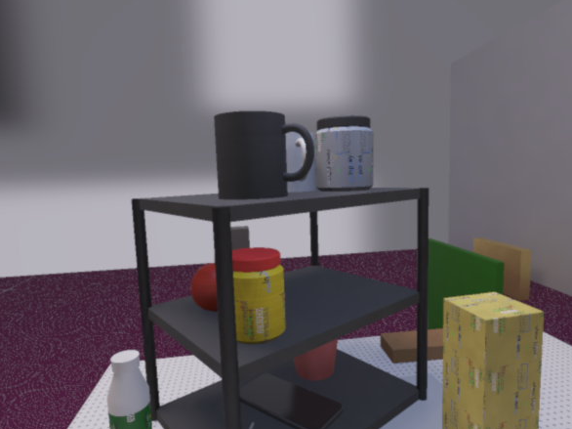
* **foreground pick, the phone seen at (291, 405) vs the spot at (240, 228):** The phone seen at (291, 405).
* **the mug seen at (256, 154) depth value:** 16.0 inches.
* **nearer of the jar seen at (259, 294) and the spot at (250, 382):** The jar seen at (259, 294).
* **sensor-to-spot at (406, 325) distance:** 104.7 inches.
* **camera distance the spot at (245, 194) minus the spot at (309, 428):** -2.6 inches.
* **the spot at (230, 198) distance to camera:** 16.5 inches.
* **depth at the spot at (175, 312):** 19.9 inches.
